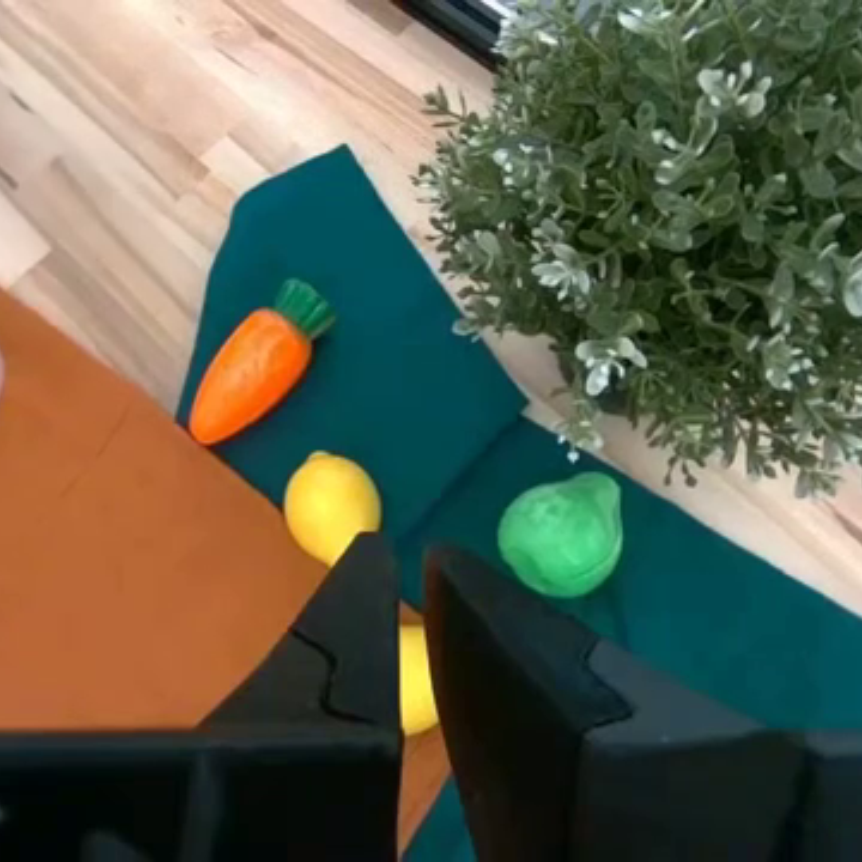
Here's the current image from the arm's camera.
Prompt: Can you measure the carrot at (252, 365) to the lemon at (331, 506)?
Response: About 0.080 metres.

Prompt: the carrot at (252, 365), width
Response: About 0.039 metres.

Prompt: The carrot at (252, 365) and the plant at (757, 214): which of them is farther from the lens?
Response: The carrot.

